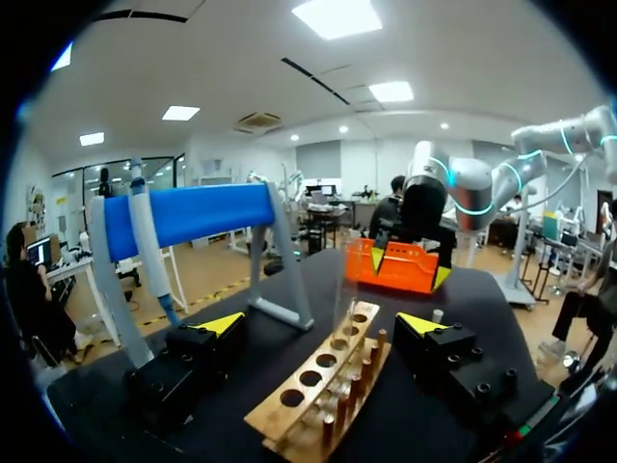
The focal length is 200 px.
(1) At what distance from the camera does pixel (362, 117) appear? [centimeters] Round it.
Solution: Approx. 343 cm
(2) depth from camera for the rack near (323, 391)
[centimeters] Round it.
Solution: Approx. 16 cm
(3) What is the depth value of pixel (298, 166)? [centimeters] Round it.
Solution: Approx. 634 cm
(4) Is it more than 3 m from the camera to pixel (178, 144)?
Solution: Yes
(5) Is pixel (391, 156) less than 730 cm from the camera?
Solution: Yes
